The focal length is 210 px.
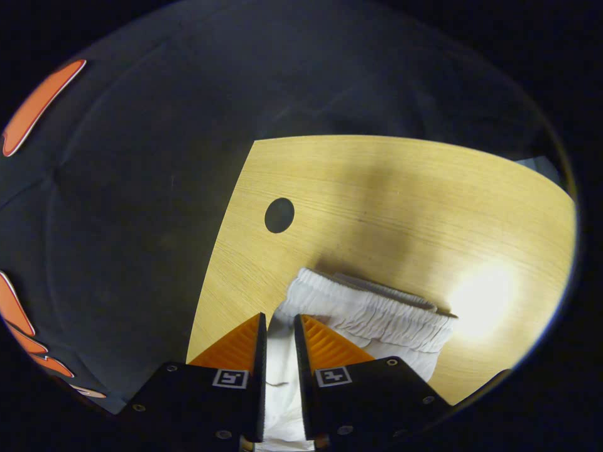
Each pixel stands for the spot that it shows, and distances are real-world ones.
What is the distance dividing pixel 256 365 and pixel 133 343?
1.475ft

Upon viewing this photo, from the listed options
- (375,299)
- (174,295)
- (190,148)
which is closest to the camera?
(375,299)

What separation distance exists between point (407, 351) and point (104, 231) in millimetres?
406

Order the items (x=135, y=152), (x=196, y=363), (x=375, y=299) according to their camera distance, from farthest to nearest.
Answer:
(x=135, y=152) > (x=375, y=299) > (x=196, y=363)

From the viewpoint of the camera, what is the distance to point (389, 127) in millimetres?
432

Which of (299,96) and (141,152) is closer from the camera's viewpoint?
(141,152)

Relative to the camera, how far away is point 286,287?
0.264 metres

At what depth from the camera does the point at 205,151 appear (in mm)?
293

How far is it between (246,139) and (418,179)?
321 mm

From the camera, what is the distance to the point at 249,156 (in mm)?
402

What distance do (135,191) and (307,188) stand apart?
0.259m

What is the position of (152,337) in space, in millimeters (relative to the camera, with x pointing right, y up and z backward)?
(-332, -296, -297)

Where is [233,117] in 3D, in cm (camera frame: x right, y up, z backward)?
(-11.7, 23.0, -30.6)

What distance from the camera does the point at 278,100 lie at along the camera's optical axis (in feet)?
1.220

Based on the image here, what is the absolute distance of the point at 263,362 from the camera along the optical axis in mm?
79

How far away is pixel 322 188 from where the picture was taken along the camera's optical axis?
27.6cm

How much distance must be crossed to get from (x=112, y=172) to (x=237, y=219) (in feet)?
0.796

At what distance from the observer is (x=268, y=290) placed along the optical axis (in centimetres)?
27.8

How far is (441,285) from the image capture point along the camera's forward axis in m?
0.160

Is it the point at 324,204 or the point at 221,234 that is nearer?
the point at 324,204

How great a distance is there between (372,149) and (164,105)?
1.016ft

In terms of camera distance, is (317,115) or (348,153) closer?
(348,153)

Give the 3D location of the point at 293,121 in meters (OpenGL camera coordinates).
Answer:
(-0.010, 0.290, -0.431)
